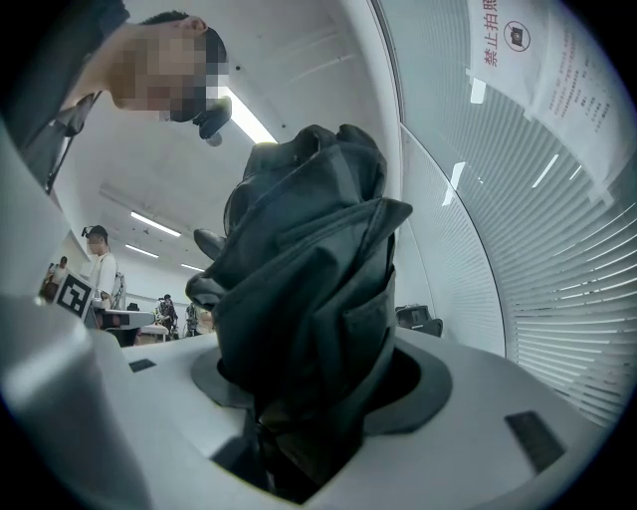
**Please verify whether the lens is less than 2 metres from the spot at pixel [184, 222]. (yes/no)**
No

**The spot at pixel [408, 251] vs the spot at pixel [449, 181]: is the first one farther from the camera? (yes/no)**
Yes

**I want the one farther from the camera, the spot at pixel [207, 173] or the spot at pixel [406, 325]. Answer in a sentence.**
The farther one is the spot at pixel [207, 173].

